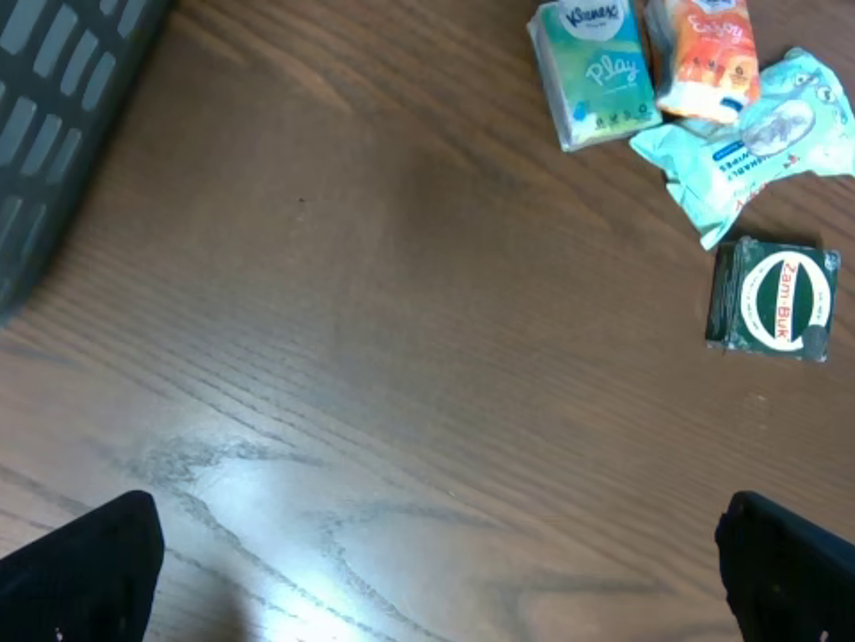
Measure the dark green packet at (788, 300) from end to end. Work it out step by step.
Actual span ≈ 6.6 cm
Edge pixels: (713, 290), (833, 307)
Span in pixels = √((833 - 713)² + (307 - 290)²) = 121 px
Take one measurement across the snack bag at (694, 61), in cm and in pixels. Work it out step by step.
Actual span ≈ 4.9 cm
Edge pixels: (657, 64), (756, 57)
Span in pixels = √((756 - 657)² + (64 - 57)²) = 99 px
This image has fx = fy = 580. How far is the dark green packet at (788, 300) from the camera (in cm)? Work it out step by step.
Depth = focal length · actual span / span in pixels = 580 · 6.6 / 121 = 31.6 cm
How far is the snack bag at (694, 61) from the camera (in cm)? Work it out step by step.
Depth = focal length · actual span / span in pixels = 580 · 4.9 / 99 = 28.7 cm
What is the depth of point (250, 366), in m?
0.32
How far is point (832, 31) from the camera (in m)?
0.35
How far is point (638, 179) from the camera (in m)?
0.34
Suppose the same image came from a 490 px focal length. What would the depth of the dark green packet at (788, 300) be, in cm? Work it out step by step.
Depth = focal length · actual span / span in pixels = 490 · 6.6 / 121 = 26.7 cm
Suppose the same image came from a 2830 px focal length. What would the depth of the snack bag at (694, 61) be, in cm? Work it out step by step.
Depth = focal length · actual span / span in pixels = 2830 · 4.9 / 99 = 140.1 cm
